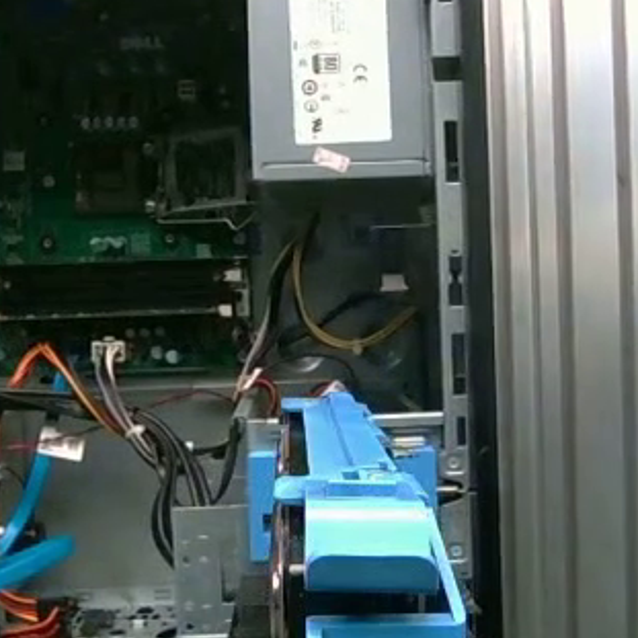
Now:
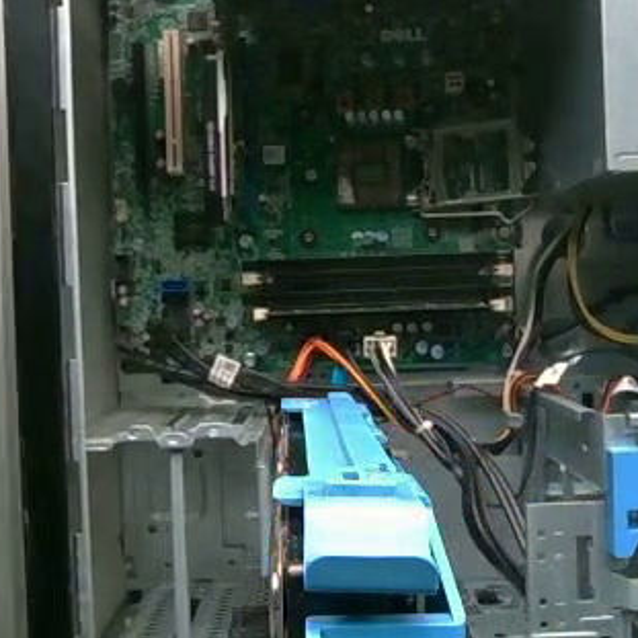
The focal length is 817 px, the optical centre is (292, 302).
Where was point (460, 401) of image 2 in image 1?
[195, 405]
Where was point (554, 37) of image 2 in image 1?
hidden
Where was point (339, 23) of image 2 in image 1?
[78, 31]
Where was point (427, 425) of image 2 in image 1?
[138, 430]
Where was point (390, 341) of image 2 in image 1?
[118, 346]
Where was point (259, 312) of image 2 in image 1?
out of view
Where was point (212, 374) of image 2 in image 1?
out of view
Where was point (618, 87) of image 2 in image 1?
[263, 97]
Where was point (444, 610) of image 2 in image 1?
on the gripper
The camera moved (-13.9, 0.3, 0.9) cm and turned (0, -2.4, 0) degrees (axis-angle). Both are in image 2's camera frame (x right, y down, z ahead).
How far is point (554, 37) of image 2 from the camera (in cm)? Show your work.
Same point in image 1: hidden, so can't triangulate
Depth by eye ≈ 42.2 cm
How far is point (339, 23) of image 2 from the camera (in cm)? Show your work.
Same point in image 1: (78, 31)
Lens distortion: small
Without the rotation = (78, 31) rotated by (0, 2.4, 0) degrees = (114, 34)
Shift in x = 114 - 339 = -225 px
Pixels from centre = 114 - 292 = -178 px
Depth = (focal length · move right - pixels from centre · move ahead) / shift = (817 · (-13.9) - (-178) · 0.9) / (-225) = (-11356.3 - (-160.2)) / (-225) = -11196.1 / (-225) = 49.8 cm
